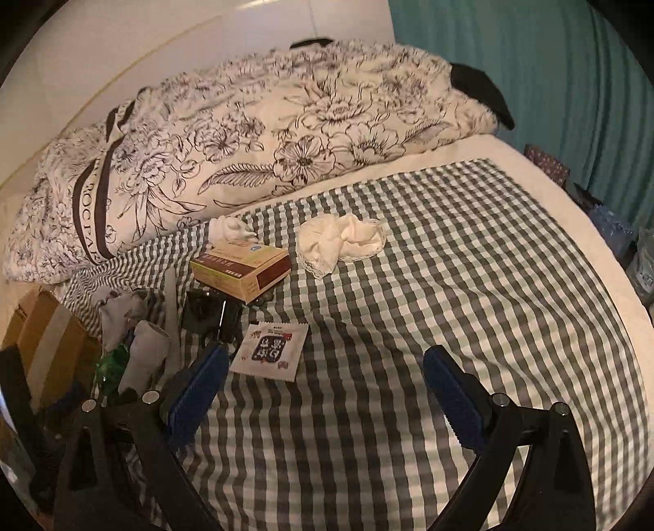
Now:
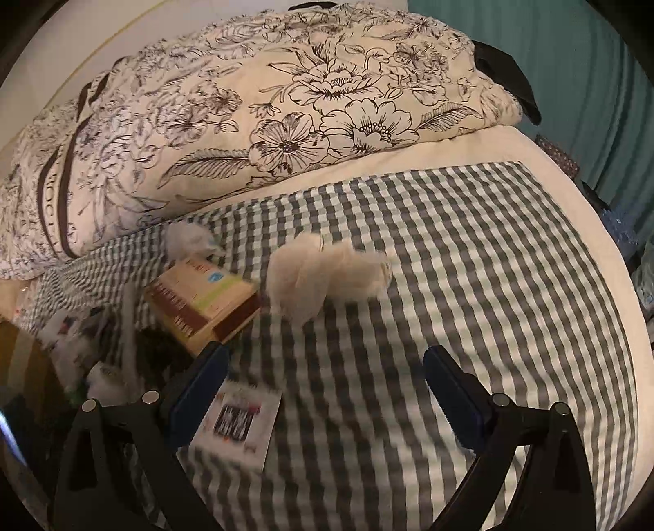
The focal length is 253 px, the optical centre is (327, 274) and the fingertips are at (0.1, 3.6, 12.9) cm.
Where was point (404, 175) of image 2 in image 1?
[393, 177]
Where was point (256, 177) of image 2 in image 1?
[279, 186]
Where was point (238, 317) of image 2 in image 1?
[274, 273]
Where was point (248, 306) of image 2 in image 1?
[282, 265]
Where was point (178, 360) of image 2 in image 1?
[226, 304]
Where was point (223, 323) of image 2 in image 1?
[264, 272]
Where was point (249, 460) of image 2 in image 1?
[282, 374]
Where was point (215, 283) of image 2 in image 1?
[255, 251]
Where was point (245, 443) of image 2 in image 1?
[278, 362]
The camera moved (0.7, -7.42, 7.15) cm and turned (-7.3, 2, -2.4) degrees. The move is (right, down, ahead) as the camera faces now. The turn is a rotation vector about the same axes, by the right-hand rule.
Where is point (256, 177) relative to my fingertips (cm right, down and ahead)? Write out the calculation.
In image 1: (279, 186)
Lens distortion: small
Corrected for the turn = (279, 186) rotated by (7.3, -2, 2.4) degrees = (271, 145)
Shift in y = 145 - 177 = -32 px
Pixels from centre = 145 - 274 = -129 px
Depth = (focal length · move down - pixels from centre · move ahead) / shift = (253 · (-7.42) - (-129) · 7.15) / (-32) = (-1877.26 - (-922.35)) / (-32) = -954.91 / (-32) = 29.8 cm
Right of the camera ≈ -9.1 cm
Down from the camera ≈ -12.5 cm
Offset = (right, down, depth) - fingertips = (-9.1, -12.5, 29.8) - (0.1, 3.6, 12.9) = (-9.2, -16.1, 16.9) cm
Between the fingers? no
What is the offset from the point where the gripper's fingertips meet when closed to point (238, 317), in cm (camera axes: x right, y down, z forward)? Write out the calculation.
In image 1: (274, 273)
Lens distortion: small
Corrected for the turn = (274, 273) rotated by (7.3, -2, 2.4) degrees = (265, 238)
Shift in y = 238 - 317 = -79 px
Pixels from centre = 238 - 274 = -36 px
Depth = (focal length · move down - pixels from centre · move ahead) / shift = (253 · (-7.42) - (-36) · 7.15) / (-79) = (-1877.26 - (-257.4)) / (-79) = -1619.86 / (-79) = 20.5 cm
Right of the camera ≈ -7.6 cm
Down from the camera ≈ 3.7 cm
Offset = (right, down, depth) - fingertips = (-7.6, 3.7, 20.5) - (0.1, 3.6, 12.9) = (-7.7, 0.1, 7.6) cm
Between the fingers? no
